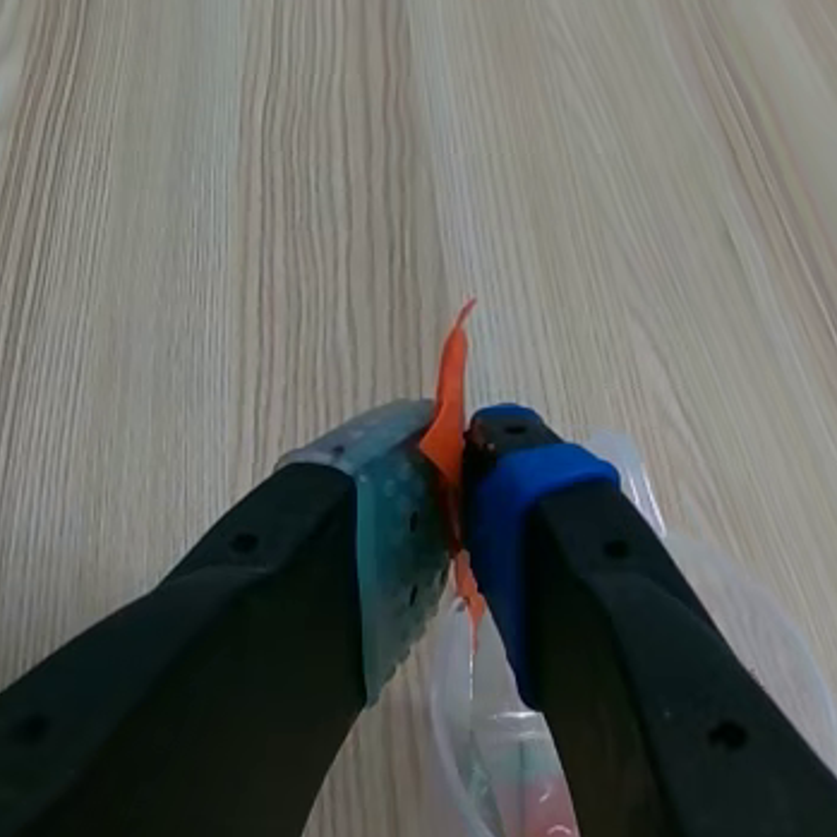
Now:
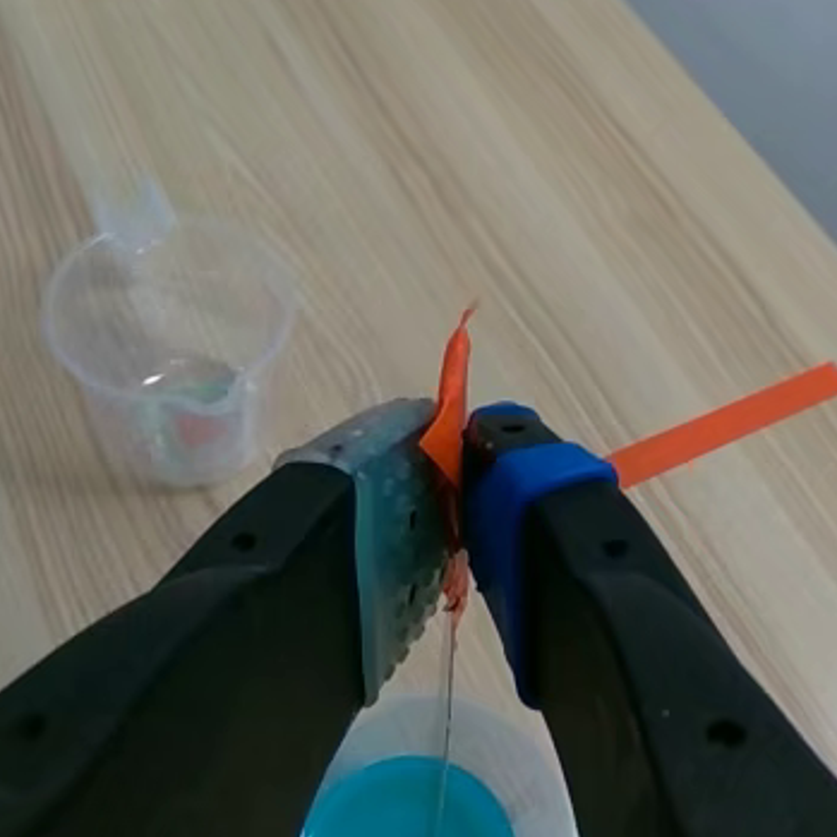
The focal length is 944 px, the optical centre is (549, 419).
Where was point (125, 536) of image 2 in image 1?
out of view
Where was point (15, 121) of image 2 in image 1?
[402, 252]
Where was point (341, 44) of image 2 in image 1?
[809, 258]
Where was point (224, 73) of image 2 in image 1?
[663, 257]
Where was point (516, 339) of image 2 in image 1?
out of view
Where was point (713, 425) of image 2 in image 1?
out of view
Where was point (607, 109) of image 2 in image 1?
out of view
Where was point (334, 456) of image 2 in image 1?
on the gripper
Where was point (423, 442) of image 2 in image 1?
on the gripper
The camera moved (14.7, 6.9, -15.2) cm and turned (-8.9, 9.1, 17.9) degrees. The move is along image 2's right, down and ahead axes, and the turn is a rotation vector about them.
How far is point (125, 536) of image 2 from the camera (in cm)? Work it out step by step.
Match in image 1: out of view, so can't triangulate
Depth by eye ≈ 39.9 cm
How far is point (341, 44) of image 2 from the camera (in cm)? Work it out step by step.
Match in image 1: (809, 258)
Lens distortion: small
With the camera's turn undone = (809, 258) rotated by (8.9, -9.1, -17.9) degrees = (578, 59)
Parallax in x = 578 - 341 = 237 px
Pixels from centre = 578 - 549 = 29 px
Depth = (focal length * move right - pixels from centre * move ahead) / parallax = (944 * 14.7 - 29 * (-15.2)) / 237 = (13876.8 - (-440.8)) / 237 = 14317.6 / 237 = 60.4 cm
